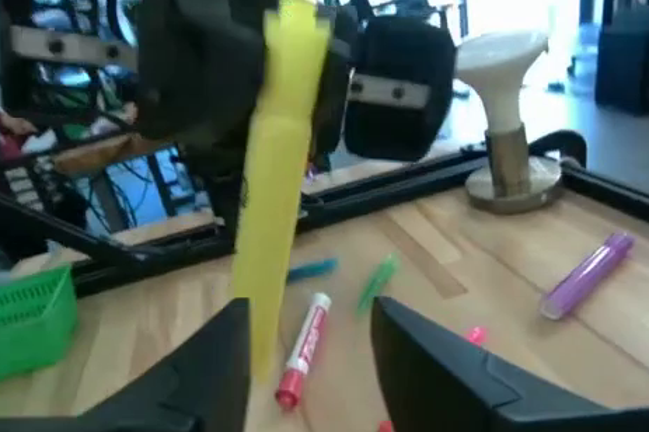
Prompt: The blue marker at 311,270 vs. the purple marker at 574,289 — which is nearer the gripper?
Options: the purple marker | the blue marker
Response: the purple marker

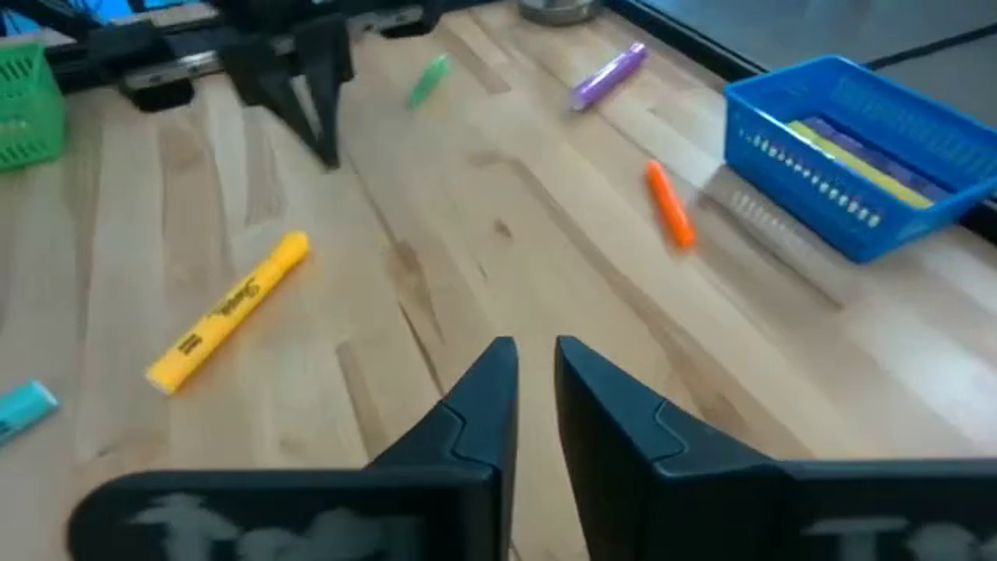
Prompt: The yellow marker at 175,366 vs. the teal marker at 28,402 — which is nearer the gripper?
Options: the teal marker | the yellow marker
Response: the yellow marker

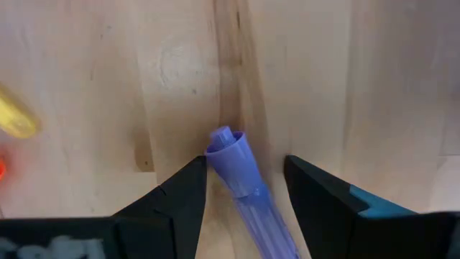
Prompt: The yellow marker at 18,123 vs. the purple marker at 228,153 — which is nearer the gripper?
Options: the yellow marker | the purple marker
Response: the purple marker

